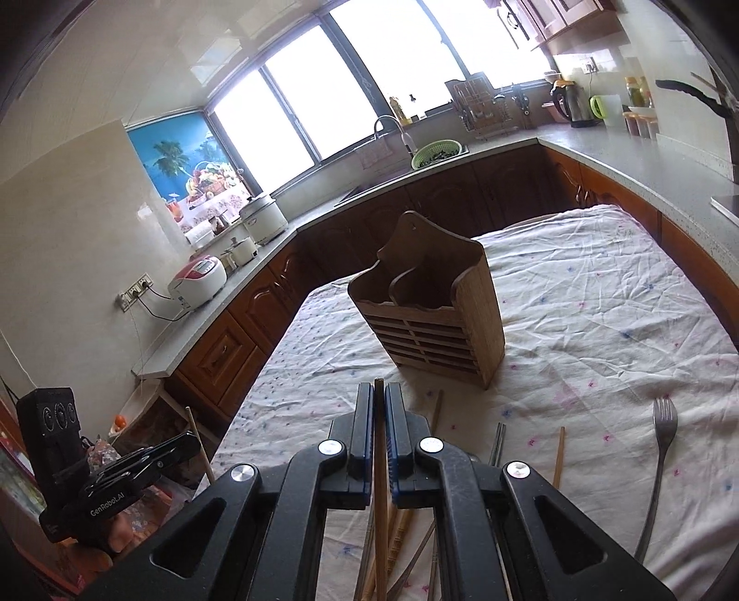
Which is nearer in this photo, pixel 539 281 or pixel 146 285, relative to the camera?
pixel 539 281

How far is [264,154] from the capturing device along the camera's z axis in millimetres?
2047

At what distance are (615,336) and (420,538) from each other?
0.293 m

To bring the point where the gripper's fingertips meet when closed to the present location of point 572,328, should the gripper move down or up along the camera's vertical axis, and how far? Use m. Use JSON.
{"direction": "up", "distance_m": 0.024}

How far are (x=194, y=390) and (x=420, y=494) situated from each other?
44.35 inches

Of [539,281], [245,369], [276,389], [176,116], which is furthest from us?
[176,116]

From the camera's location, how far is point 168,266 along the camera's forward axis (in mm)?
1352

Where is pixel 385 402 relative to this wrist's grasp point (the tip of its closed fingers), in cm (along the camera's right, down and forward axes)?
(0.3, -0.3, -2.1)

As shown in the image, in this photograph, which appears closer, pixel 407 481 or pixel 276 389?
pixel 407 481

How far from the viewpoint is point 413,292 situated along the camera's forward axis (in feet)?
0.948

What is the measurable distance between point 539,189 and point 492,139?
406 millimetres

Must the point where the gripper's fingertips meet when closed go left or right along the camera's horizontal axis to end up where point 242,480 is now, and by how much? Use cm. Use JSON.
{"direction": "left", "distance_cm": 3.6}

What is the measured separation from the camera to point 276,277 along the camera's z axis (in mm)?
1427

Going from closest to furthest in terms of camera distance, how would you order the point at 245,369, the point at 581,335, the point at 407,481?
the point at 407,481, the point at 581,335, the point at 245,369

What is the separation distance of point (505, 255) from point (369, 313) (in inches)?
11.57

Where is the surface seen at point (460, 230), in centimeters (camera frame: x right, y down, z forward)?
(43.9, -44.8, 138.2)

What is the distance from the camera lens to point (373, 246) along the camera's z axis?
1.577m

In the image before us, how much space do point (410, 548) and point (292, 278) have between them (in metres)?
1.490

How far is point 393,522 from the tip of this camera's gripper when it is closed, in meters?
0.179

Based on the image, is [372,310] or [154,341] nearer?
[372,310]

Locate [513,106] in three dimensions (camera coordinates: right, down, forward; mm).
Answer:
(775, -1186, 1127)

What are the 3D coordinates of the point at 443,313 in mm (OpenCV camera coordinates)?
(60, -4, 249)

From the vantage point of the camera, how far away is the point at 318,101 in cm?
168.7

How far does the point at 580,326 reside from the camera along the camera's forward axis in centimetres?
27.7

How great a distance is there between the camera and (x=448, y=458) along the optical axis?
0.070 metres

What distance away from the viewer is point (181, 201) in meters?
1.577

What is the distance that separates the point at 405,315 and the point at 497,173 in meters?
1.201
